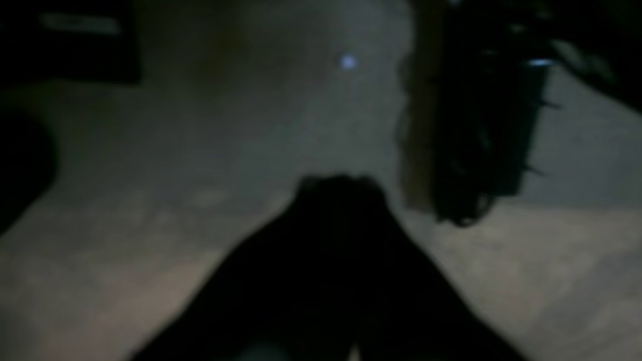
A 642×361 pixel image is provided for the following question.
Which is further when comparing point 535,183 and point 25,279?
point 25,279

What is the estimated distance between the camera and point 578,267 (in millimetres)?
756

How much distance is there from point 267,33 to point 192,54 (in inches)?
3.95

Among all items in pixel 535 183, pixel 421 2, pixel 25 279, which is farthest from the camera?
pixel 25 279

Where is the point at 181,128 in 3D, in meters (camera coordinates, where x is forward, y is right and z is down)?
(0.675, -0.193, -0.070)

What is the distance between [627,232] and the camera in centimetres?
71.7

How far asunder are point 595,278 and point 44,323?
1012 millimetres

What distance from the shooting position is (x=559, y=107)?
62.1 cm

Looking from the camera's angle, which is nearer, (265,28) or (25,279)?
(265,28)

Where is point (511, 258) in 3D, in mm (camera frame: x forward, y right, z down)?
(751, 306, 126)

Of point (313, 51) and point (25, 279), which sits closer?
point (313, 51)

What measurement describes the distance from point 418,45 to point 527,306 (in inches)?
19.55

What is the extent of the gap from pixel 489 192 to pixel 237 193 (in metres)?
0.360

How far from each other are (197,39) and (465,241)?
480mm

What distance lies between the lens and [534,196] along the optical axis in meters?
0.693

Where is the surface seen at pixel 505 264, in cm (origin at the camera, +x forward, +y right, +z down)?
(75.8, 29.9, 13.7)

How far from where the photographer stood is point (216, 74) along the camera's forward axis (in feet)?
2.070

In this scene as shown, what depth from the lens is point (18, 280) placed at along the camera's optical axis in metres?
0.851

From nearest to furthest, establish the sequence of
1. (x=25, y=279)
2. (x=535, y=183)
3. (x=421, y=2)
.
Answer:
(x=421, y=2) < (x=535, y=183) < (x=25, y=279)

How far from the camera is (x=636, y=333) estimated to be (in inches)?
32.49

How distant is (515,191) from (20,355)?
1.007 meters

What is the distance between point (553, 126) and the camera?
634 millimetres

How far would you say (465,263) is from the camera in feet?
2.496
